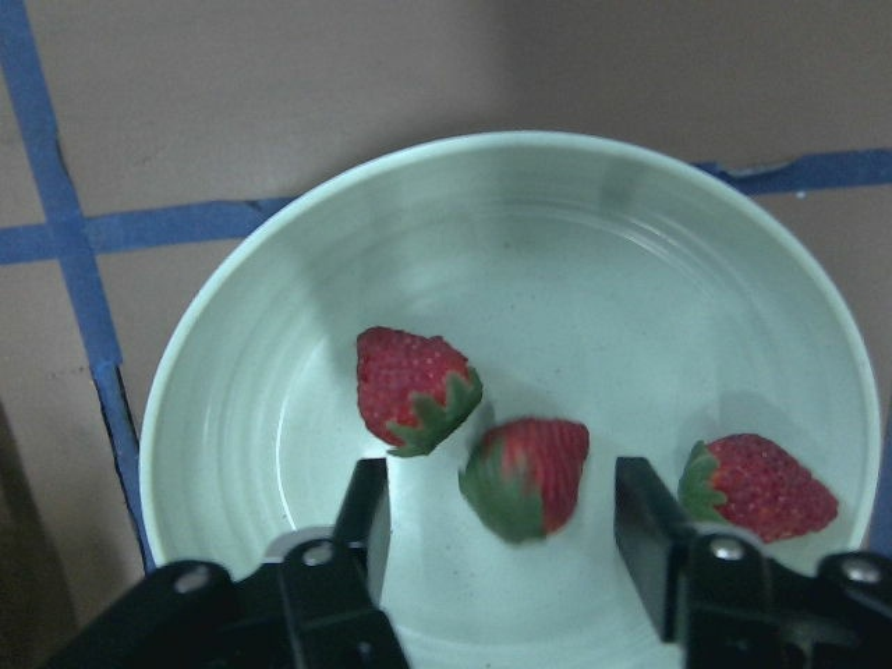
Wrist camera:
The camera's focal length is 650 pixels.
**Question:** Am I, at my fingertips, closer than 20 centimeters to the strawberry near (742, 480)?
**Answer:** Yes.

